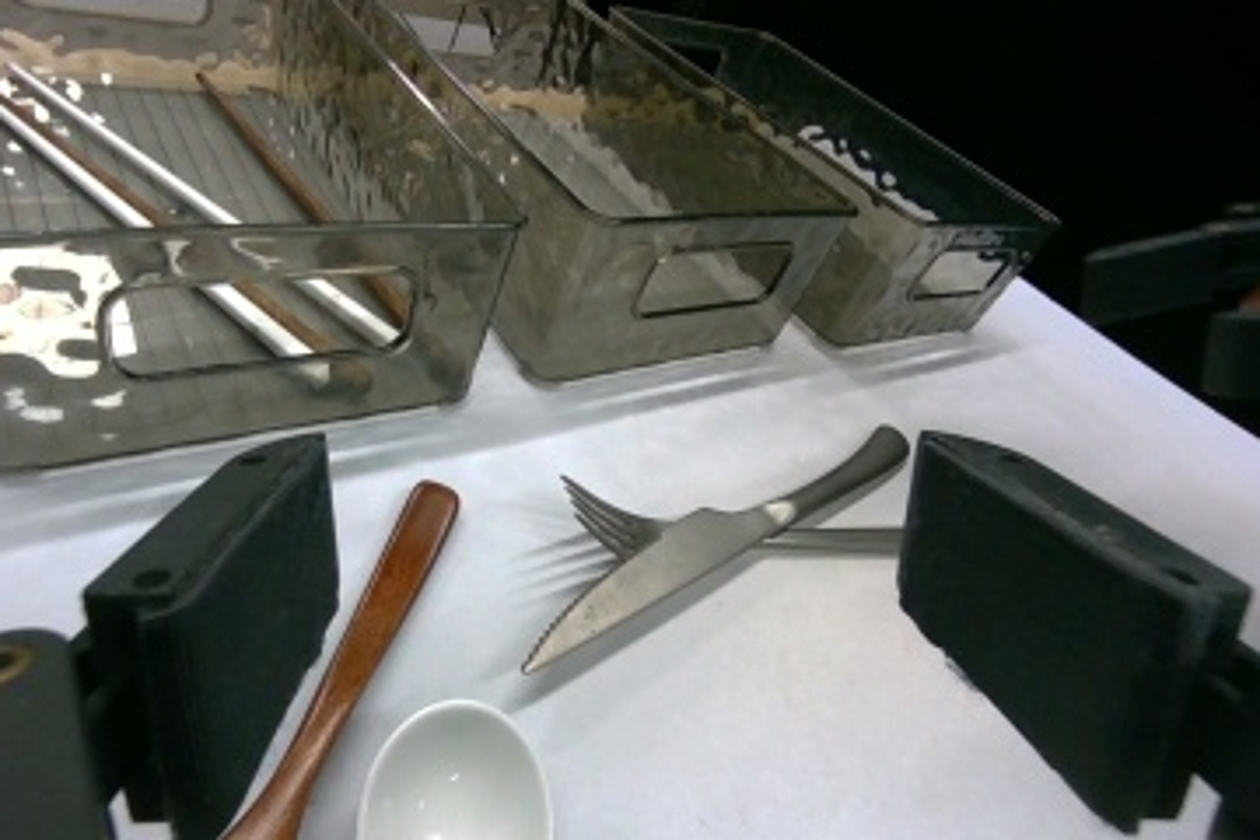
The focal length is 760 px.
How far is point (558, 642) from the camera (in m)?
0.206
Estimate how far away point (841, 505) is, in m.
0.305
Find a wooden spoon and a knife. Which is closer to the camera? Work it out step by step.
Wooden spoon: at (404, 568), depth ~ 21.5 cm
Knife: at (712, 533), depth ~ 25.6 cm
Compare the depths: 21.5 < 25.6
Closer to the camera: wooden spoon
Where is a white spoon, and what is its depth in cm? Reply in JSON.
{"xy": [453, 785], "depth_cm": 18.0}
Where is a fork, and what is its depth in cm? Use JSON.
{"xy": [624, 530], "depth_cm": 25.3}
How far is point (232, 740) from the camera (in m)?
0.070
